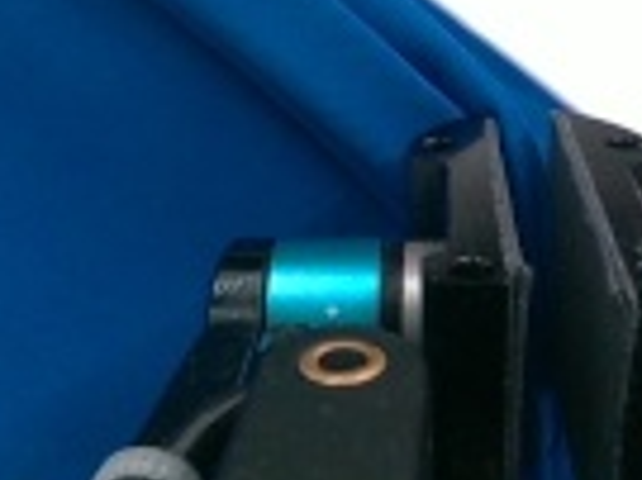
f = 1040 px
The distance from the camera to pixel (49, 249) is 157 mm.
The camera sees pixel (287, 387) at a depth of 72 mm.
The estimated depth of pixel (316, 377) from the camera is 73 mm.
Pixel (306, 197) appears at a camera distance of 163 mm.
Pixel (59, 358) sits 148 mm from the camera.
